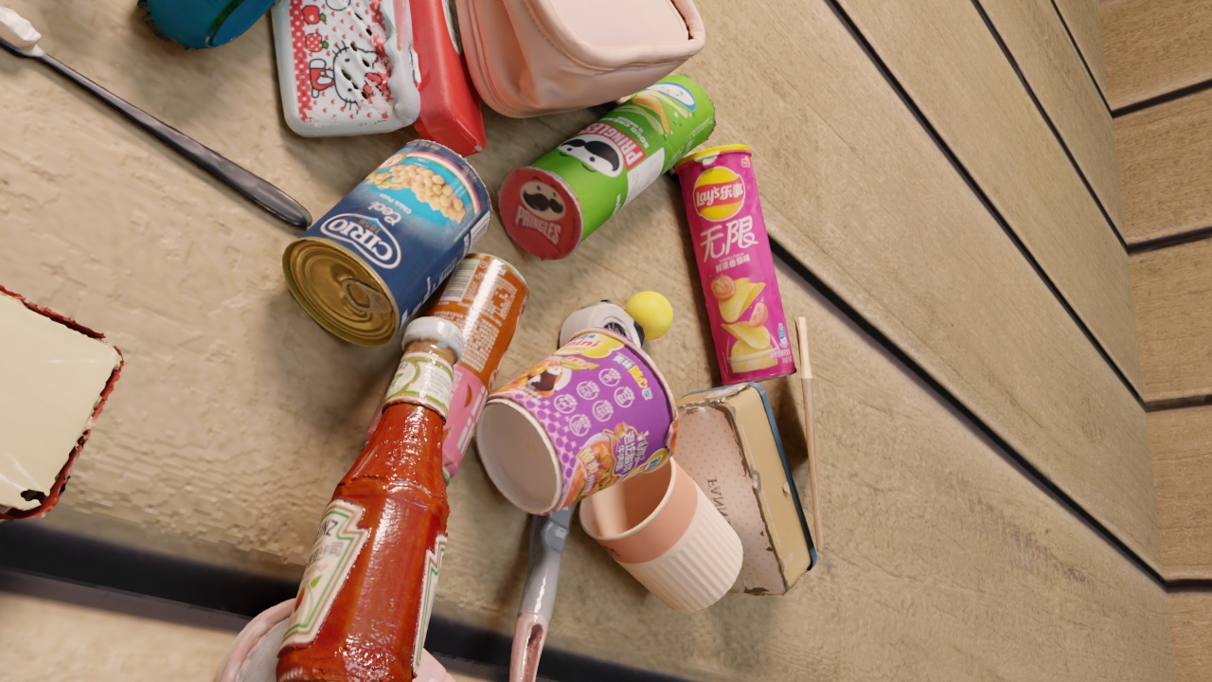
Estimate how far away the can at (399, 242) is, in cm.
51.6
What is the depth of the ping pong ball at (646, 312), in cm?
71.0
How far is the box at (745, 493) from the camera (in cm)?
71.7
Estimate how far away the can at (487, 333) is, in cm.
54.0
